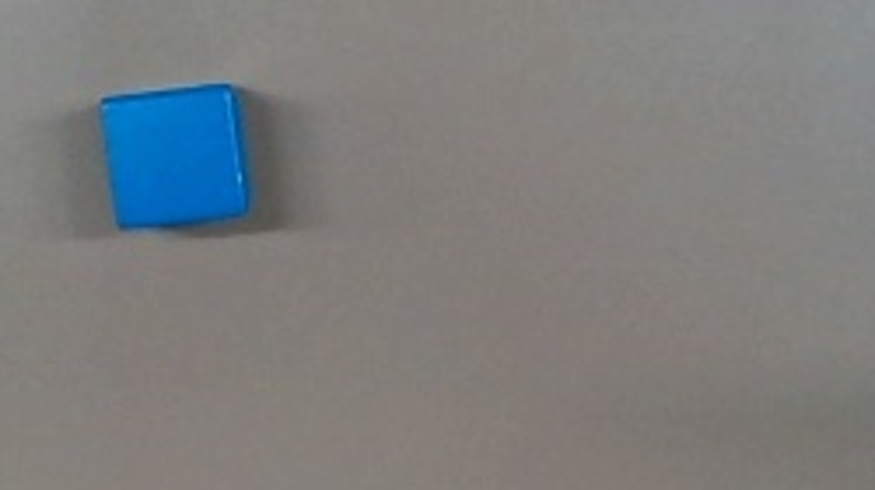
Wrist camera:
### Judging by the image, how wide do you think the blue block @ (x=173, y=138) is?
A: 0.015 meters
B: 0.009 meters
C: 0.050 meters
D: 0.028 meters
C

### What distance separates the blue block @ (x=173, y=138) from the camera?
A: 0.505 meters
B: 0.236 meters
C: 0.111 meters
A

